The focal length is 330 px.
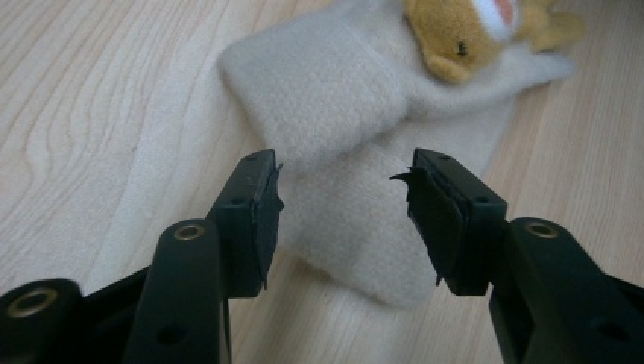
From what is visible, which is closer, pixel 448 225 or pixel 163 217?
pixel 448 225

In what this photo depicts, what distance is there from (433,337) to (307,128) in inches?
4.07

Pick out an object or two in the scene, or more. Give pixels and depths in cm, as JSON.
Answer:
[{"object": "worktop", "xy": [93, 99], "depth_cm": 13.5}]

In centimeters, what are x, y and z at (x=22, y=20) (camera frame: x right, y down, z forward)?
(-12.5, -6.7, 13.7)

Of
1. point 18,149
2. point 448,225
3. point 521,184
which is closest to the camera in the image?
point 448,225

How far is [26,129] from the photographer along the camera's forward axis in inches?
5.01

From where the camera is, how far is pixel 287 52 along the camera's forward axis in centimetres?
14.7

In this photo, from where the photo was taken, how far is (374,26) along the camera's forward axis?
6.10 inches

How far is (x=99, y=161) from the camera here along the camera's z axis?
13.0cm

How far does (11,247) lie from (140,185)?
0.047 metres

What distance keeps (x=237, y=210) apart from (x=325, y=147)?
6.4cm

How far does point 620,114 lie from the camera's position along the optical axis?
19.4 cm

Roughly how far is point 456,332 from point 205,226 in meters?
0.122

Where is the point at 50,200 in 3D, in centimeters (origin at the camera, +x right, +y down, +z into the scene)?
(-10.2, 0.7, 12.3)

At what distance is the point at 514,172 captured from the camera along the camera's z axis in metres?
0.168

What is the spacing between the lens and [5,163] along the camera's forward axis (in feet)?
0.404

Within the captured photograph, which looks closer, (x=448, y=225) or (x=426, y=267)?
(x=448, y=225)

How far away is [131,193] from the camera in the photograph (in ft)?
0.425
